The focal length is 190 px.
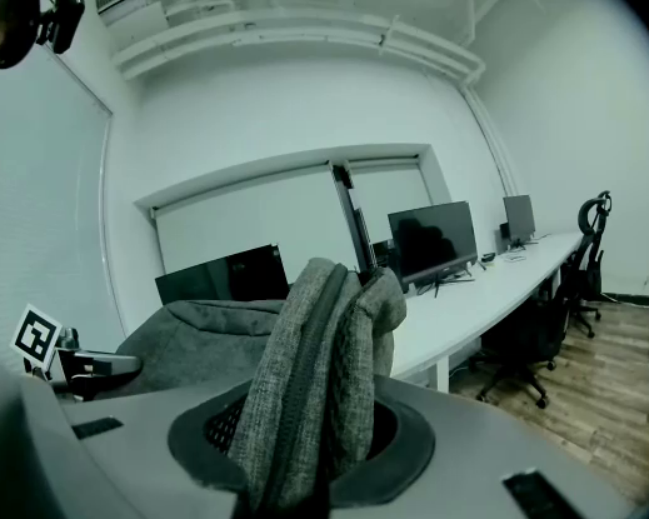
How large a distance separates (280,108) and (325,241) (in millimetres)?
982

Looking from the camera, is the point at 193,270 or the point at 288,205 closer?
the point at 193,270

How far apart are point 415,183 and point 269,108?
125.7 centimetres

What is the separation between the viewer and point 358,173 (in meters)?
1.39

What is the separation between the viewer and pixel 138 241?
839mm

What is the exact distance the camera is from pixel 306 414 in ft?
0.19

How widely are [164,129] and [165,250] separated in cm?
87.1

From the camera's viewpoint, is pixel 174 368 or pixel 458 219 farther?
pixel 458 219

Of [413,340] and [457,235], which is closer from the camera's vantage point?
[413,340]

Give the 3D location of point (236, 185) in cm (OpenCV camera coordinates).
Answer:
(-57.2, -50.4, 115.3)

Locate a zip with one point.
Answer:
[316,348]

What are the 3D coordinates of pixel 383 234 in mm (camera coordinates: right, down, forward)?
(433, -187, 1381)

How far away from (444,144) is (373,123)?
678mm

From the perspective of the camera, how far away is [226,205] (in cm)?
112.7

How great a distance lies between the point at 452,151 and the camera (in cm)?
139.8

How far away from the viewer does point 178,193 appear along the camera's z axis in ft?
3.29

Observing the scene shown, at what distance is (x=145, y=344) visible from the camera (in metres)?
0.21

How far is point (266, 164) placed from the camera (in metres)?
1.11
